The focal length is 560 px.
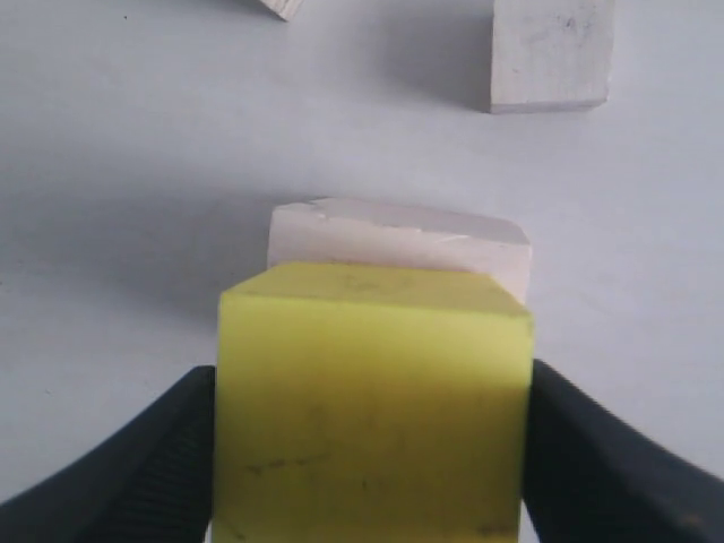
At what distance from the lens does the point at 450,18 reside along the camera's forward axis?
0.236m

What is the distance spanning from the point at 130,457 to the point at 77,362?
247 mm

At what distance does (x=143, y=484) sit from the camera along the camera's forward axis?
8.7cm

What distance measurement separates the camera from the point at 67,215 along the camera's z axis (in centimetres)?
29.1

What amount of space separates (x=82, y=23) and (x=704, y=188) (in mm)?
290

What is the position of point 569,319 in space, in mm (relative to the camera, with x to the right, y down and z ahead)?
(89, 30, 239)

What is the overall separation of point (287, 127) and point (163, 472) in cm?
18.9

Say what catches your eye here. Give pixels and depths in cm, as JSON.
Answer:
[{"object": "small wood cube", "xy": [553, 50], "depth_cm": 19.2}, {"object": "yellow cube", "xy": [373, 396], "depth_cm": 10.3}]

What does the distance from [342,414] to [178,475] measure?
0.031m

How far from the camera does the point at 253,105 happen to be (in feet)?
0.854

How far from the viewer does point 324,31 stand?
249 mm

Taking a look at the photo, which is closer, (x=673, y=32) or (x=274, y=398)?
(x=274, y=398)

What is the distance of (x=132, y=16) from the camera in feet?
0.884

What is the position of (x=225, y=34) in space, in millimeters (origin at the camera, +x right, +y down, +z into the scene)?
(-62, -100, 260)

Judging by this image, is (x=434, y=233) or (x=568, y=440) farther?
(x=434, y=233)

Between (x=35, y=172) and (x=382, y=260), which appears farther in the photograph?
(x=35, y=172)

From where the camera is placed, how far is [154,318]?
11.26 inches

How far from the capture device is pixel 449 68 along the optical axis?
0.238 m
